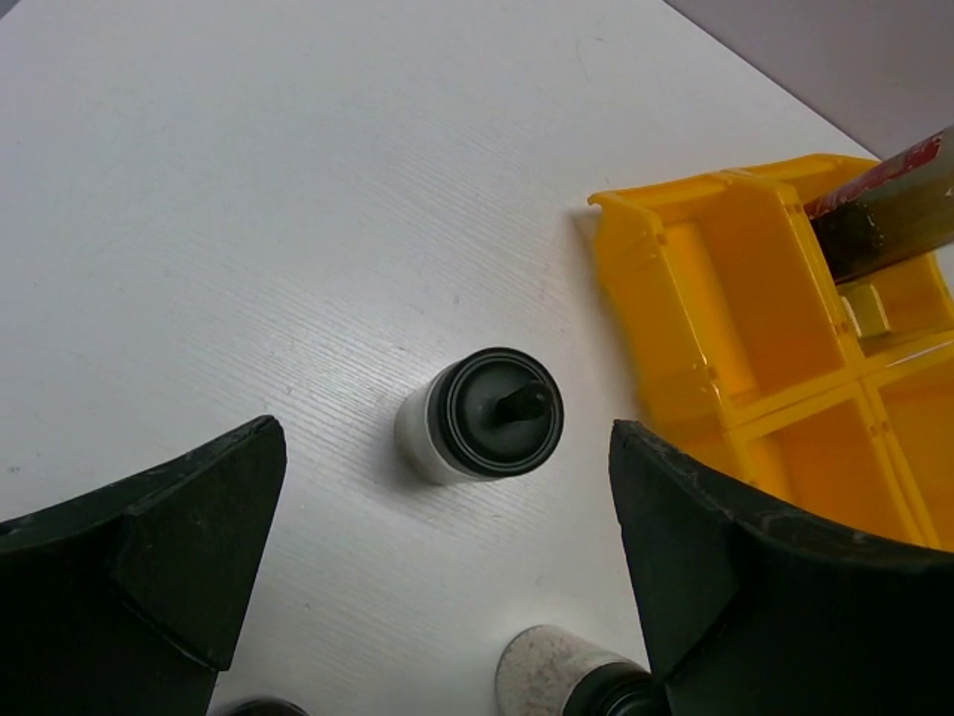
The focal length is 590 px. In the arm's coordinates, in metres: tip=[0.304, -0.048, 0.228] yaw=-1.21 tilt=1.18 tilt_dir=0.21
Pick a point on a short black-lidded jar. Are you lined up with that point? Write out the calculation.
Short black-lidded jar: pixel (485, 421)
Where the gripper would land if it went straight down: (334, 482)
Gap right in the image ≈ 0.052 m
Gap up in the image ≈ 0.021 m
Image right, in the arm's axes = (cos(yaw), sin(yaw)) = (cos(-1.21), sin(-1.21)) = (0.353, -0.936)
Image up, in the arm's axes = (-sin(yaw), cos(yaw)) = (0.936, 0.353)
Move = gap right * image right + gap up * image up = 0.052 * (0.353, -0.936) + 0.021 * (0.936, 0.353) = (0.038, -0.041) m
New position = tip + move = (0.304, -0.048) + (0.038, -0.041) = (0.342, -0.089) m
Length of the move = sqrt(0.038^2 + (-0.041)^2) = 0.056 m
Lined up (within 0.02 m)? 0.056 >= 0.02, so no
